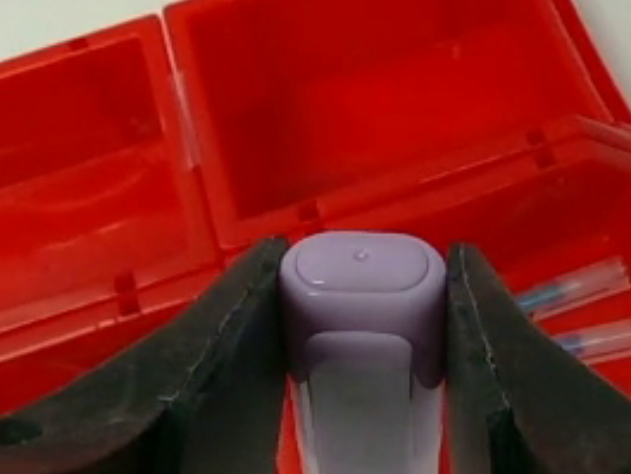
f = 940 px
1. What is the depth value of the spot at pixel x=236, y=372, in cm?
About 10.0 centimeters
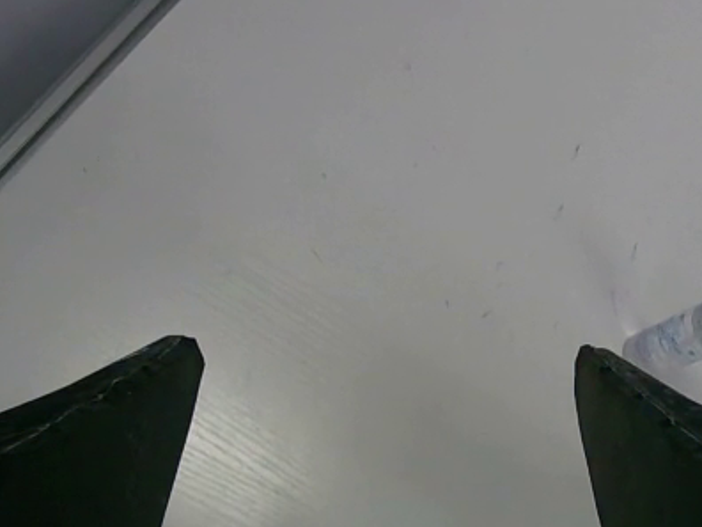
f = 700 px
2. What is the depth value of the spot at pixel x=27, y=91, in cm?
About 46.3 centimeters
